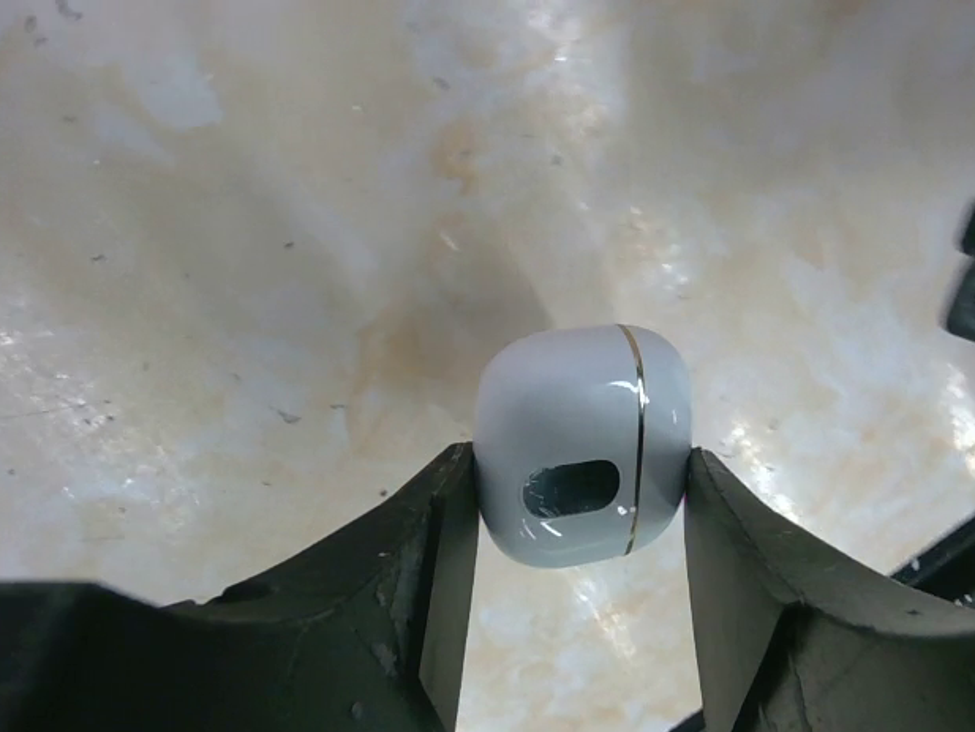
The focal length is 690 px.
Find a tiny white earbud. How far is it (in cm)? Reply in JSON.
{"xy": [583, 415], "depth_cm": 12.7}
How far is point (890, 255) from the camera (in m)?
0.203
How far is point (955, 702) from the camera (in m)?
0.045
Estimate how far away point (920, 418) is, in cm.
23.2
